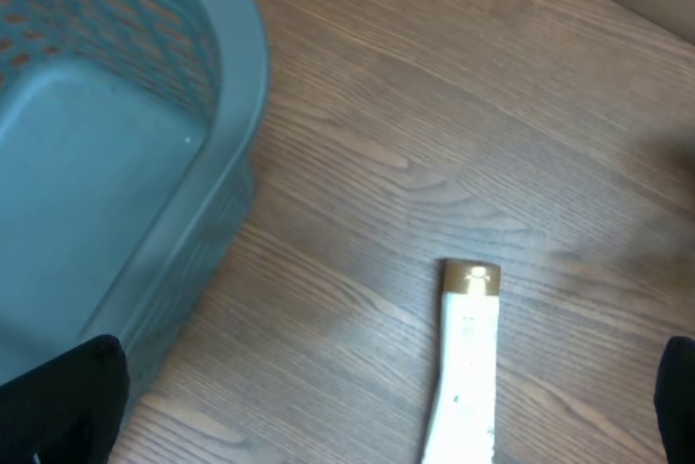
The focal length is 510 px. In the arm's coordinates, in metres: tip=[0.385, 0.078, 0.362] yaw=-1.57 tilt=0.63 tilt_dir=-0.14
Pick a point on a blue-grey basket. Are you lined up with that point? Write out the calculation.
Blue-grey basket: at (126, 22)
Where the gripper would land if lowered vertically: (340, 291)
Error right in the picture ≈ -0.128 m
Error up in the picture ≈ 0.156 m
Picture right, in the arm's axes = (cos(yaw), sin(yaw)) = (cos(-1.57), sin(-1.57)) = (0.001, -1.000)
Picture up, in the arm's axes = (-sin(yaw), cos(yaw)) = (1.000, 0.001)
Move = error right × picture right + error up × picture up = -0.128 × (0.001, -1.000) + 0.156 × (1.000, 0.001) = (0.156, 0.128) m
Goal = tip + move = (0.385, 0.078) + (0.156, 0.128) = (0.541, 0.206) m
Distance to move = √(0.156² + 0.128²) = 0.202 m
Lined up (within 0.02 m)? 0.202 ≥ 0.02, so no
